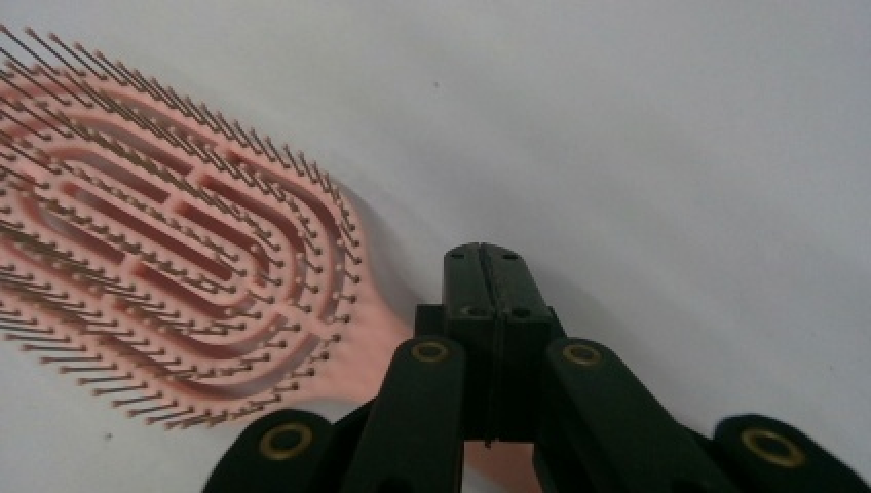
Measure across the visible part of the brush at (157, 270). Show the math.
Real span: about 8.5 cm
Edge pixels: (96, 393), (232, 121)
Apparent span = sqrt((232 - 96)^2 + (393 - 121)^2) = 304 px
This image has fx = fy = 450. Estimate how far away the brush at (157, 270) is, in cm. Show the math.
Distance from the camera = focal length * real span / apparent span = 450 * 8.5 / 304 = 12.6 cm
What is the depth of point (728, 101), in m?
0.146
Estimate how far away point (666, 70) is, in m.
0.147
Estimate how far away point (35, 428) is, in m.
0.116
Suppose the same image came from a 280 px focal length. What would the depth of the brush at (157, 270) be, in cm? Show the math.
Distance from the camera = focal length * real span / apparent span = 280 * 8.5 / 304 = 7.8 cm
